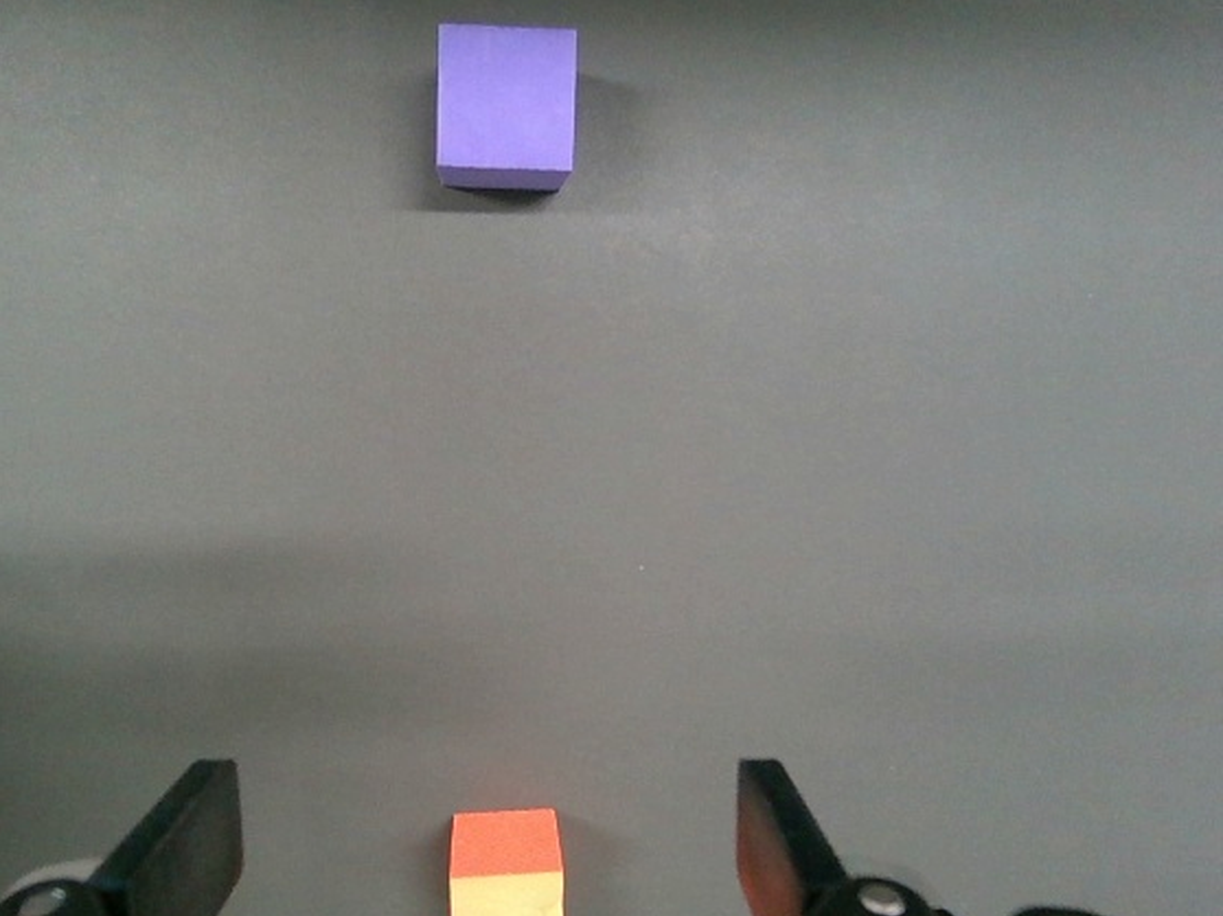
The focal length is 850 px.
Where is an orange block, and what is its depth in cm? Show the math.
Pixel: (507, 897)
Edges: (448, 895), (564, 895)
Apparent size = 564 - 448 = 116 px
Real size ≈ 6.2 cm
Distance = focal length · real size / apparent size = 850 · 6.2 / 116 = 45.4 cm
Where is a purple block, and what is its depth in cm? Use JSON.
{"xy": [507, 104], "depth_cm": 37.7}
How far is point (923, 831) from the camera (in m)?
0.521
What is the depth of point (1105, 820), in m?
0.526
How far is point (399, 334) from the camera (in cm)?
45.0
